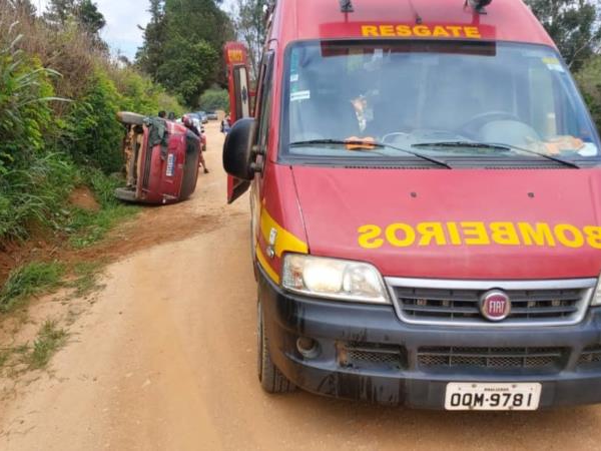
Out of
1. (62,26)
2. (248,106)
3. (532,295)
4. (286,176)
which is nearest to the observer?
(532,295)

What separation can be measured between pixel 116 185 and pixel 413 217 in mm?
7842

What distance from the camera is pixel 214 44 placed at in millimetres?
56343

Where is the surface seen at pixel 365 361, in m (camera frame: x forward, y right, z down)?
(2.56, 0.30, 0.63)

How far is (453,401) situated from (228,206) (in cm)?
651

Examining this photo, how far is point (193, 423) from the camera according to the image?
3011 mm

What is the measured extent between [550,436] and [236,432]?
1650 mm

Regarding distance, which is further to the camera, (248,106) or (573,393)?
(248,106)

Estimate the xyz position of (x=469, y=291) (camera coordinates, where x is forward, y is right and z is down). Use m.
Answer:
(2.44, 0.74, 0.29)

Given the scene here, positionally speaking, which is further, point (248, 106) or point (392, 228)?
point (248, 106)

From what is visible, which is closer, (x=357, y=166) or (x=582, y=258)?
(x=582, y=258)

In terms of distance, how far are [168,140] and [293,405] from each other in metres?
6.36

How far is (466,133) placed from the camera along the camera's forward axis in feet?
10.9

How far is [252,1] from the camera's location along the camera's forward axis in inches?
2291

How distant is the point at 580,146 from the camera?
10.7ft

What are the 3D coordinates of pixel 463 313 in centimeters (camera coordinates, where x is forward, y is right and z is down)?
(246, 72, 39)

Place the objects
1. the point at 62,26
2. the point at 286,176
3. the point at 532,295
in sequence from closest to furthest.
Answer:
the point at 532,295, the point at 286,176, the point at 62,26

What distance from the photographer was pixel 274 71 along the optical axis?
356 cm

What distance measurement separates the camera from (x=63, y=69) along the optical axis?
9278mm

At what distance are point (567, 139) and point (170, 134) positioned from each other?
6.64 meters

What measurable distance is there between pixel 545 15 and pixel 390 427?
154 ft

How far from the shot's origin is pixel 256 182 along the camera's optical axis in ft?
13.0

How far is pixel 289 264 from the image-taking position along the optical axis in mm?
2583
